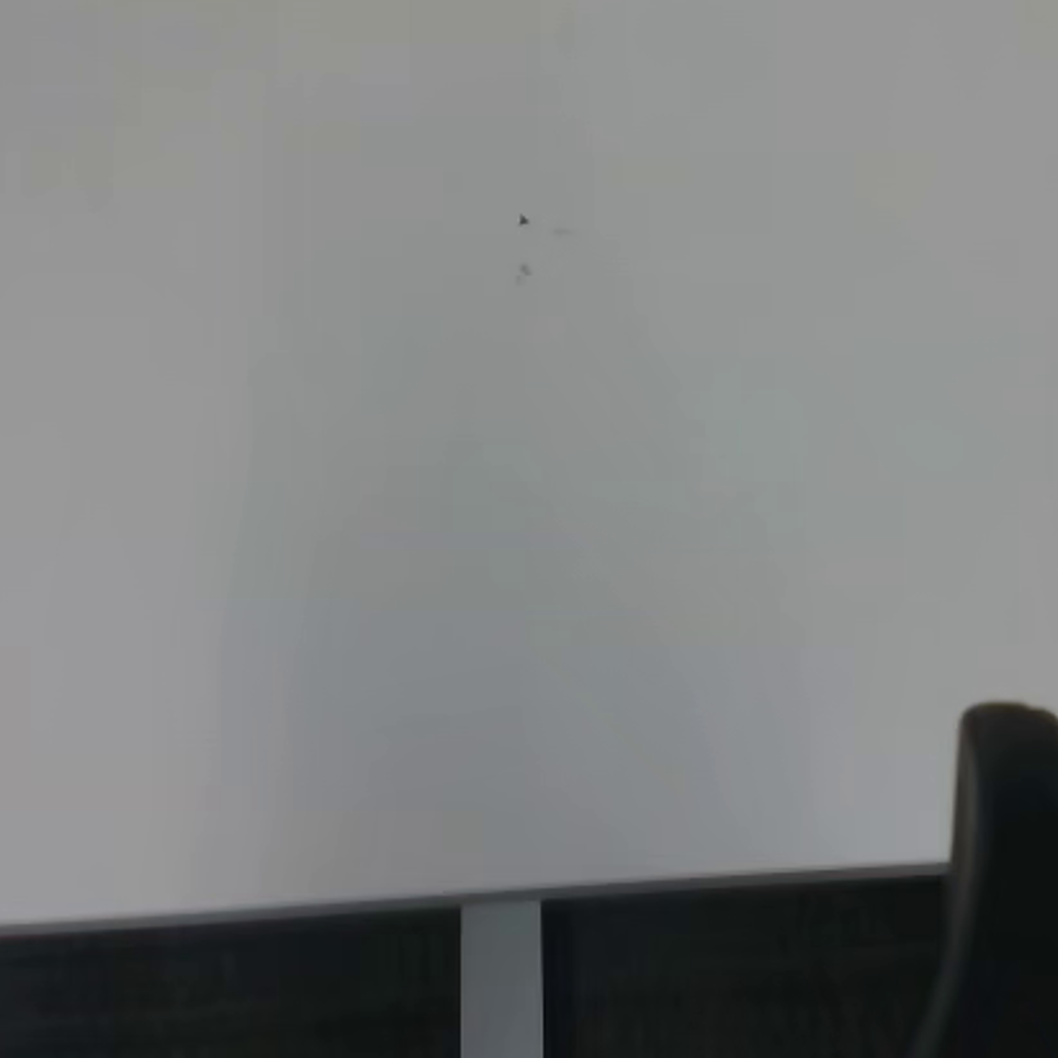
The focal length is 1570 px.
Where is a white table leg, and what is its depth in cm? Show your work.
Location: (500, 982)
Endpoints: (462, 979), (541, 979)
Span in pixels = 541 − 462 = 79 px
True span ≈ 6.5 cm
Depth = focal length × true span ÷ span in pixels = 1570 × 6.5 ÷ 79 = 129.2 cm
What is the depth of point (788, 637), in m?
0.503
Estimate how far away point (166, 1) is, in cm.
62.0
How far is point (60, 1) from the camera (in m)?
0.620
